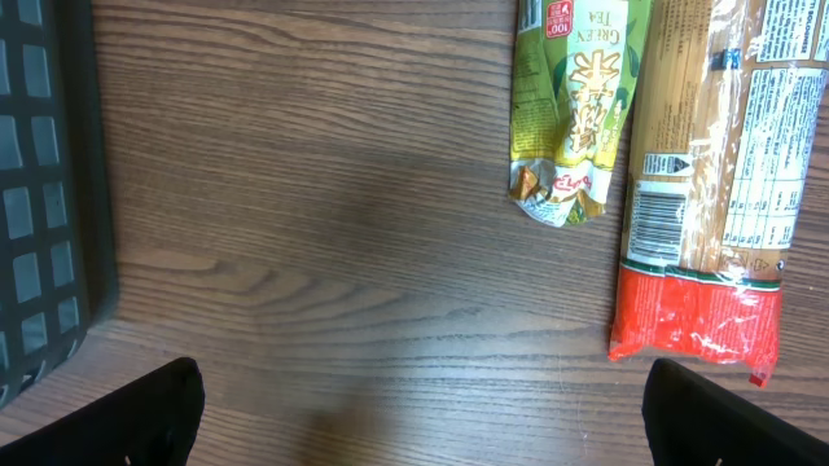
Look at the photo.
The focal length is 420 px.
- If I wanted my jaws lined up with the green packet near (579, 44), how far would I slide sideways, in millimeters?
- right: 73 mm
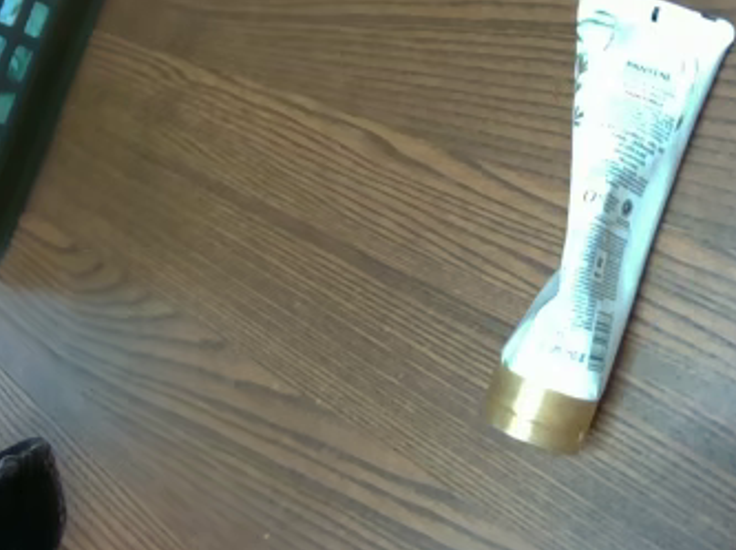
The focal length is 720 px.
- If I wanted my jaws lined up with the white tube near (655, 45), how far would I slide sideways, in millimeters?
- right: 109 mm
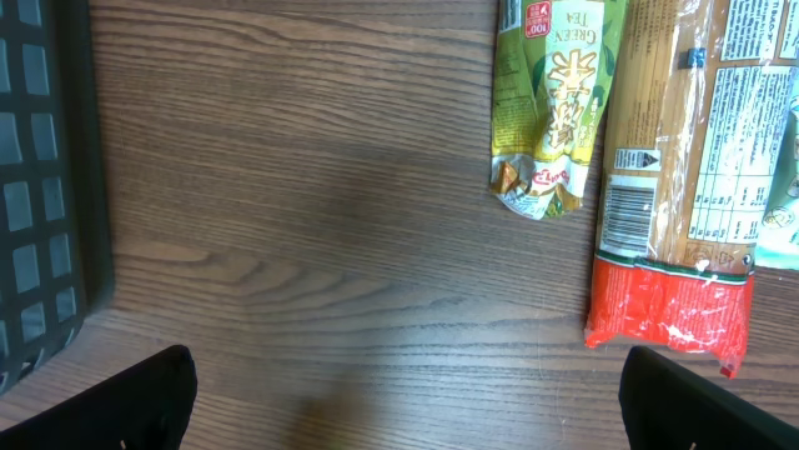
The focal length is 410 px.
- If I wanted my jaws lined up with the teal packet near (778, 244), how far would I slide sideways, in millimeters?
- right: 201 mm
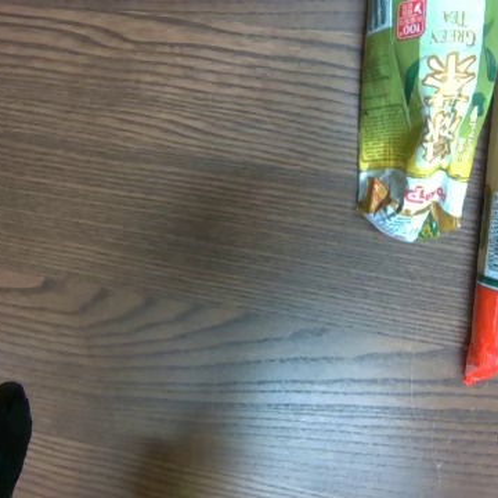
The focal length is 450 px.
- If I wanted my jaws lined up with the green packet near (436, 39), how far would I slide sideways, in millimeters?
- right: 75 mm
